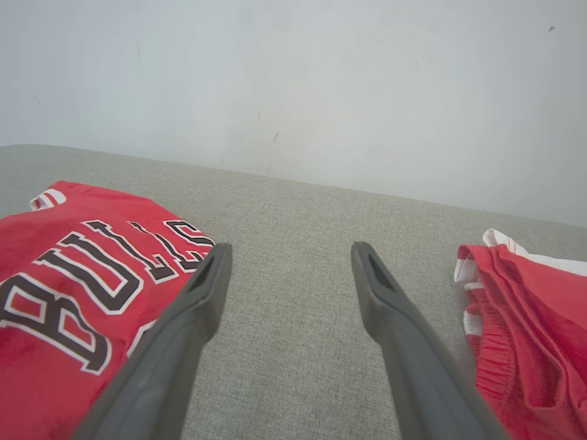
### depth from camera for the point at (217, 183)
Give it in mm.
374 millimeters

### how far between the point at (222, 63) and the point at (517, 271)
Give it in mm.
509 millimeters

### Which sits in front relative to the camera, the point at (19, 124) or the point at (517, 271)?
the point at (517, 271)

### How much farther than the point at (113, 297) is the point at (392, 25) from the camera? Give it in mm.
255 millimeters

### what depth is the point at (289, 65) at
Give it in mm.
475 millimeters

### Estimate the camera's range to the point at (222, 63). Give it in mm.
503 millimeters

